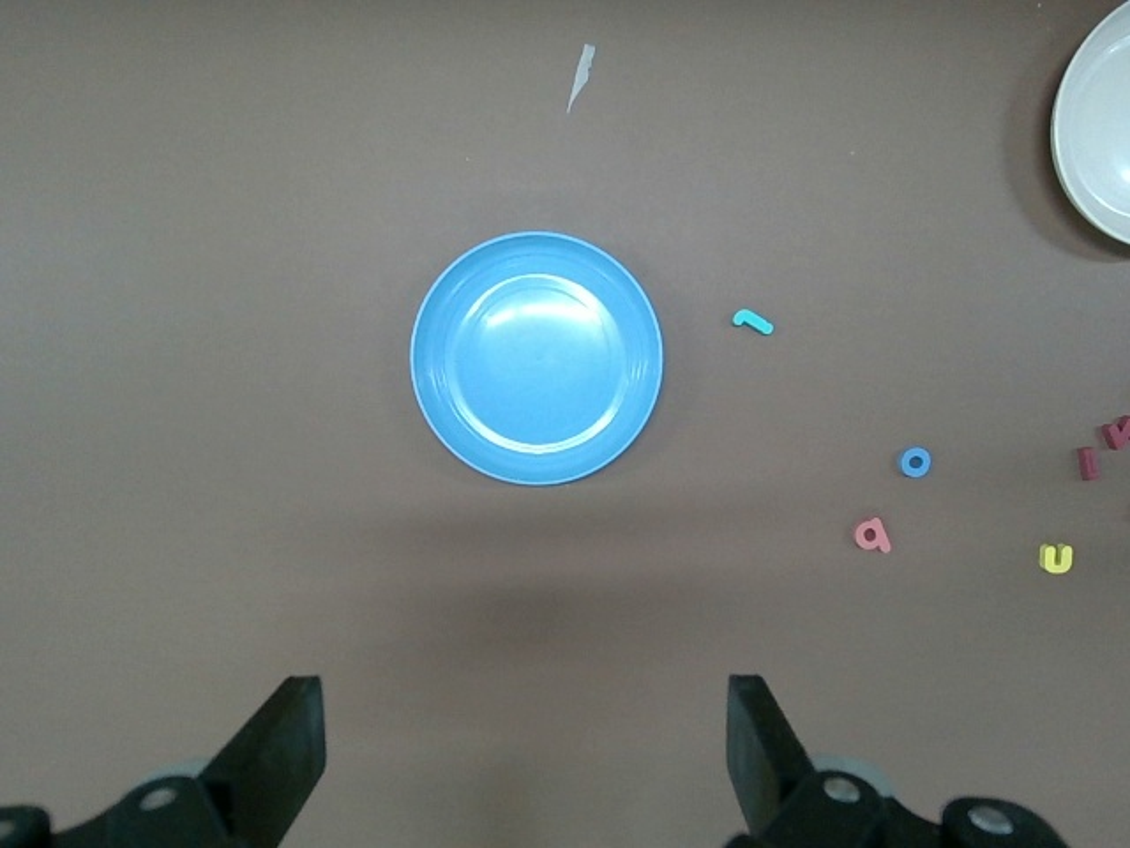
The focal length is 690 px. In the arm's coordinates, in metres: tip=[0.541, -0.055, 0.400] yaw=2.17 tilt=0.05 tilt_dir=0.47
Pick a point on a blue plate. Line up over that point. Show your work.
Blue plate: at (535, 336)
Spot straight below the gripper: (561, 442)
Error right in the picture: about -0.019 m
Error up in the picture: about 0.086 m
Picture right, in the arm's axes = (cos(yaw), sin(yaw)) = (cos(2.17), sin(2.17)) = (-0.564, 0.826)
Picture up, in the arm's axes = (-sin(yaw), cos(yaw)) = (-0.826, -0.564)
Move = error right * picture right + error up * picture up = -0.019 * (-0.564, 0.826) + 0.086 * (-0.826, -0.564) = (-0.060, -0.064) m
Goal = tip + move = (0.541, -0.055) + (-0.060, -0.064) = (0.481, -0.119) m
Length of the move = sqrt((-0.060)^2 + (-0.064)^2) = 0.088 m
Lined up before moving (within 0.02 m)? 0.088 >= 0.02, so no
